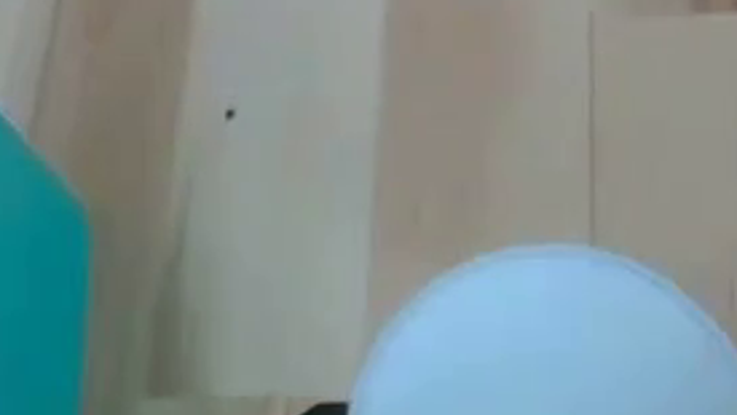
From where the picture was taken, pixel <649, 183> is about 16.4 centimetres away.
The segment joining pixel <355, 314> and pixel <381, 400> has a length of 7.8 centimetres.
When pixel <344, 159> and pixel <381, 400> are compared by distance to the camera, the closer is pixel <381, 400>.
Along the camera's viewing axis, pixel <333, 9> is 19.7 centimetres out.
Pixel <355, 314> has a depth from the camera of 16.9 centimetres.
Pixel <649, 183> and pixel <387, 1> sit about 7.1 centimetres from each other.
